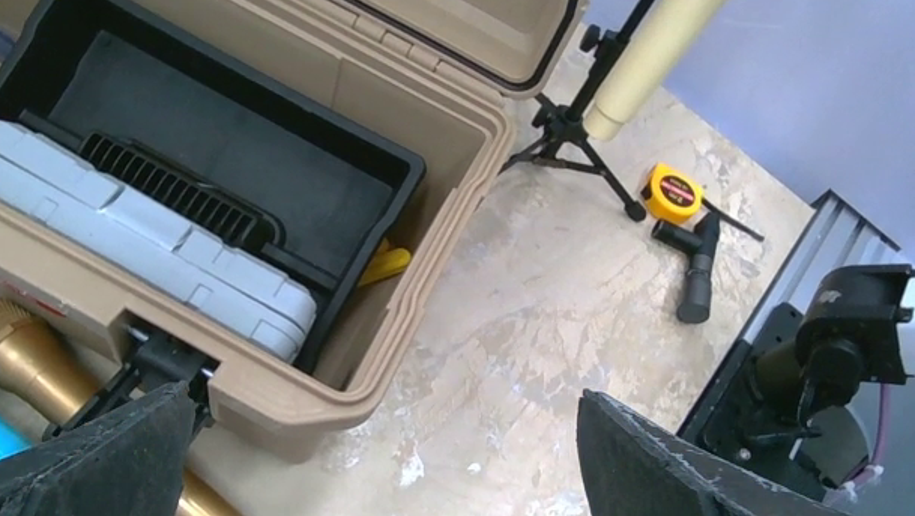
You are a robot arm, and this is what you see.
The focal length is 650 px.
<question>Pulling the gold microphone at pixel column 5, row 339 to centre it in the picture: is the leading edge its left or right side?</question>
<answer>right</answer>
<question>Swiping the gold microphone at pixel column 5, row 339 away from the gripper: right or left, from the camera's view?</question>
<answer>left</answer>
